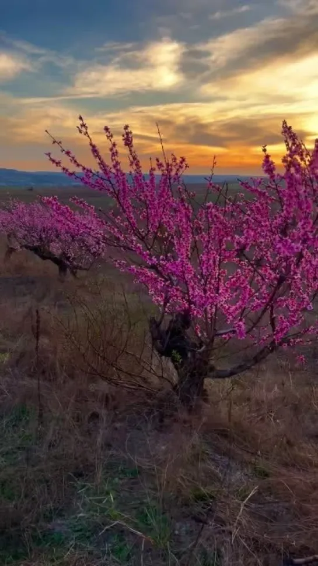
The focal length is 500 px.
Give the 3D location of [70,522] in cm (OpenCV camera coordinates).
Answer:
(-61, 164, 344)

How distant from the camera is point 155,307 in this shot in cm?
1317

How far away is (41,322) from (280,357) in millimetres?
5256

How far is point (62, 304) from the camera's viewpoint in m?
14.1

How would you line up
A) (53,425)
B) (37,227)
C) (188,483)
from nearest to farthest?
(188,483), (53,425), (37,227)

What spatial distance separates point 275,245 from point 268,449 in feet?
6.18

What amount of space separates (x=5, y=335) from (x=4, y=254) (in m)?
13.7

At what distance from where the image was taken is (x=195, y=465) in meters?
3.92

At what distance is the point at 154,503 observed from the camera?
352 centimetres

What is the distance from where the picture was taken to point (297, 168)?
3.52 meters

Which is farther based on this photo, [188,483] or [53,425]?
[53,425]

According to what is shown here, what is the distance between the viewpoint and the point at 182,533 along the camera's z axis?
10.8ft

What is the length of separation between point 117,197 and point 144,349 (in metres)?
2.19

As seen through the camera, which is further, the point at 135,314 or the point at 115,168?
the point at 135,314

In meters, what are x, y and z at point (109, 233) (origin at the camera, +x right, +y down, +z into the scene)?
(-0.56, -0.57, 5.77)

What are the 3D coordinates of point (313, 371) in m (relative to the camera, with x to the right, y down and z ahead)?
(2.92, 1.68, 9.55)

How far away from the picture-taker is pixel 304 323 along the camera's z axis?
1301 centimetres

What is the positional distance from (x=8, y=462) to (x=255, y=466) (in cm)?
203

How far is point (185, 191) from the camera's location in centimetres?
468

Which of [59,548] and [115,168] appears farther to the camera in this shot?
[115,168]

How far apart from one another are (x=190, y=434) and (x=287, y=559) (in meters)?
1.46

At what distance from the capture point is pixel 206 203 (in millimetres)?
4258

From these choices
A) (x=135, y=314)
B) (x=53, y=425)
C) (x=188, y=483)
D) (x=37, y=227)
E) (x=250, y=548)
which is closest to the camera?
(x=250, y=548)
